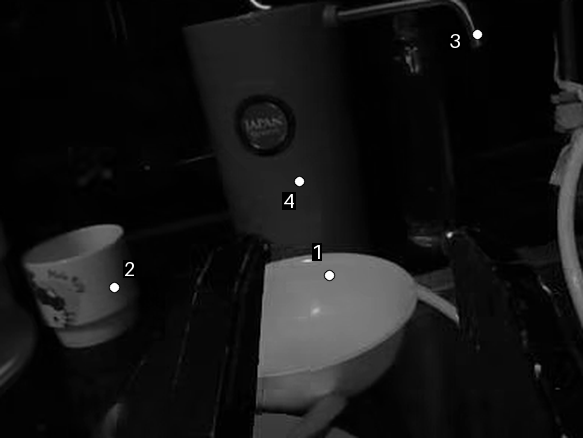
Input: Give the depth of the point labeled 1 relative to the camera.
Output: 48 cm
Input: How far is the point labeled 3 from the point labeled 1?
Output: 21 cm
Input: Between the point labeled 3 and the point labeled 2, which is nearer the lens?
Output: the point labeled 3
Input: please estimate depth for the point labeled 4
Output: 49 cm
